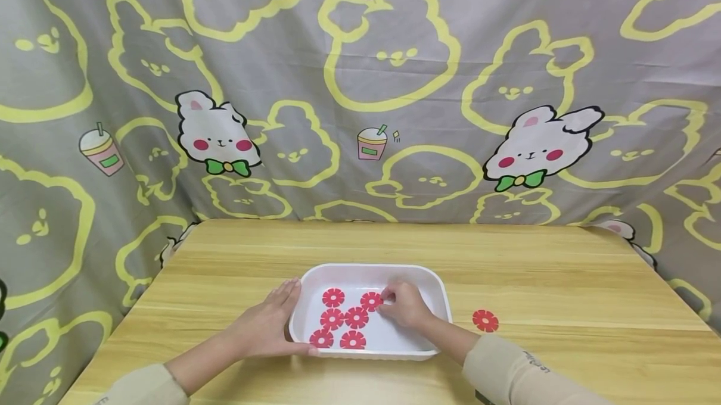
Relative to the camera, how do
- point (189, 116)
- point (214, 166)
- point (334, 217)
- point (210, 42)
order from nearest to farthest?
point (210, 42) < point (189, 116) < point (214, 166) < point (334, 217)

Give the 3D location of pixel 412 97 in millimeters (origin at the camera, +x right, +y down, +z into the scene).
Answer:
(84, -190, 455)

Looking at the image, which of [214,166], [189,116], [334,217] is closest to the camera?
[189,116]

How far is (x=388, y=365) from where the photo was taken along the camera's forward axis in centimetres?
41.8

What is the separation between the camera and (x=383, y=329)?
1.527ft

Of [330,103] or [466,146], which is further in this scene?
[466,146]

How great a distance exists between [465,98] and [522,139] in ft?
0.511

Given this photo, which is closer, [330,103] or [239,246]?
[330,103]

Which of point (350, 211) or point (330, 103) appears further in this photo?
point (350, 211)

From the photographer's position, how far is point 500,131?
0.497 m

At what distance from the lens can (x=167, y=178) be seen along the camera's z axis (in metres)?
0.607

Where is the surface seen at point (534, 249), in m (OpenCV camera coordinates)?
(0.372, 0.111, 0.594)

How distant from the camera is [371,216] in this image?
66.5 centimetres

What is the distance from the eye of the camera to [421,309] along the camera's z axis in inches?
16.22

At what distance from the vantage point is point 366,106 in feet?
1.516

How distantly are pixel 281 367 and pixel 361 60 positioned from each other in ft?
1.763

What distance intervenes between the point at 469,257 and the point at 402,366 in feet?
0.905

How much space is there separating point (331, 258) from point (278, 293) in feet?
0.543

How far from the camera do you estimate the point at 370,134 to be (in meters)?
0.497

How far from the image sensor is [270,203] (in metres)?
0.651

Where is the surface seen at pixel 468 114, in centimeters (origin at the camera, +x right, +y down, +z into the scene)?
(18.2, -16.5, 46.8)

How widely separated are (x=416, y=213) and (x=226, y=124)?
43.8 centimetres

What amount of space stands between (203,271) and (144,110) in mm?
362
